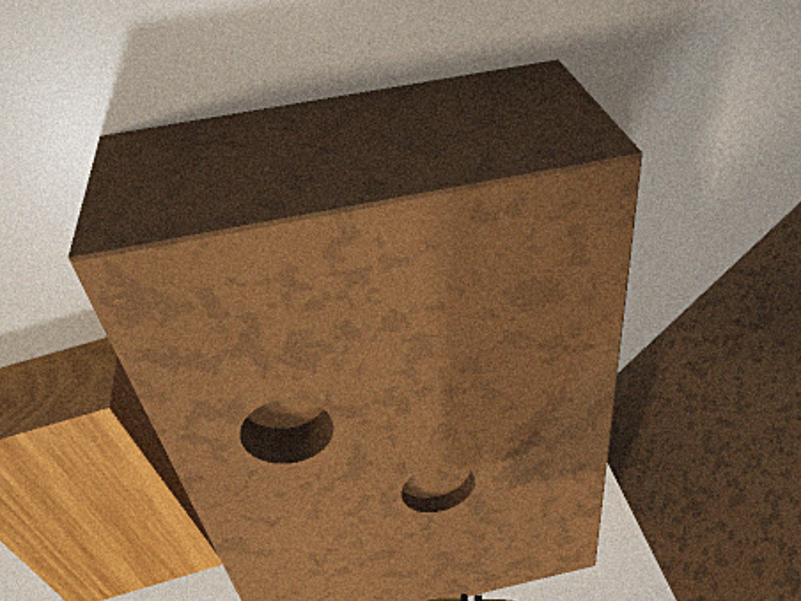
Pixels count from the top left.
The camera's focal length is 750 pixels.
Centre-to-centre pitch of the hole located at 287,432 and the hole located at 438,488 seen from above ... 33 mm
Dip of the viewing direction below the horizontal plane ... 52 degrees
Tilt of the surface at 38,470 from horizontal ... 0 degrees
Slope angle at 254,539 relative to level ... 0 degrees
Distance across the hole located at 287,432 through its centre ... 15 mm
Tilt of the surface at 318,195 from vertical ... 0 degrees
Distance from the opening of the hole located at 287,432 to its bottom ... 8 mm
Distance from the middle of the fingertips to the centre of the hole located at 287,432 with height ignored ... 34 mm
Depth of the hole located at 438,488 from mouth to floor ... 4 mm
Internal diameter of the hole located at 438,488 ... 14 mm
